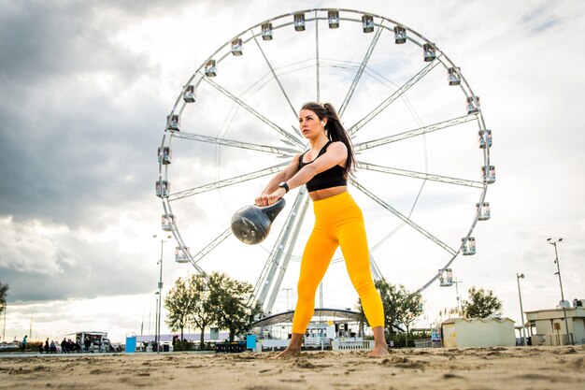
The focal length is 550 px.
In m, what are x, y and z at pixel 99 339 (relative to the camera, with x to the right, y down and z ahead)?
(-18.33, 13.76, 52.53)

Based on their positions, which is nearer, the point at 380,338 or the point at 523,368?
the point at 523,368

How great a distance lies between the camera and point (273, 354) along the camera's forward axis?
271 inches

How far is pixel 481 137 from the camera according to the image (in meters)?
30.0

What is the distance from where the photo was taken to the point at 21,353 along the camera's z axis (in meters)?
33.4

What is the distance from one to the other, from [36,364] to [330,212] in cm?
444

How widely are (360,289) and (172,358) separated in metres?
3.05

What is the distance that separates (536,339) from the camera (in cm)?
3578

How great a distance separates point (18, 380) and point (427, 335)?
46864 millimetres

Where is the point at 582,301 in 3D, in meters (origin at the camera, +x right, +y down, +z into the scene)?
(21.45, 7.88, 40.88)

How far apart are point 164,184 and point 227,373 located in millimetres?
27079

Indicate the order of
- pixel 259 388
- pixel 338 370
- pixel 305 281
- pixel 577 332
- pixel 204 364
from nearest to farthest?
pixel 259 388 → pixel 338 370 → pixel 204 364 → pixel 305 281 → pixel 577 332

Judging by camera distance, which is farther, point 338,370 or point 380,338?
point 380,338

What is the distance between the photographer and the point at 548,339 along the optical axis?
34375 mm

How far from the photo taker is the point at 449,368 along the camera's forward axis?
147 inches

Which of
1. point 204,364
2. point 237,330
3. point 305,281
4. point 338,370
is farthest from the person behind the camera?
point 237,330

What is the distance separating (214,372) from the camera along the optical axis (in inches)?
165

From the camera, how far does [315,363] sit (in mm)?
4699

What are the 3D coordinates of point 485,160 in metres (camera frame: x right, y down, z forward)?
(10.45, -1.87, 29.95)

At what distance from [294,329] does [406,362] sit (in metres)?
2.39

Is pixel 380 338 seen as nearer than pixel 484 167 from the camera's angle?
Yes

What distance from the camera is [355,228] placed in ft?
20.4

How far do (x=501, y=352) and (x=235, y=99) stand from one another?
24.7 metres
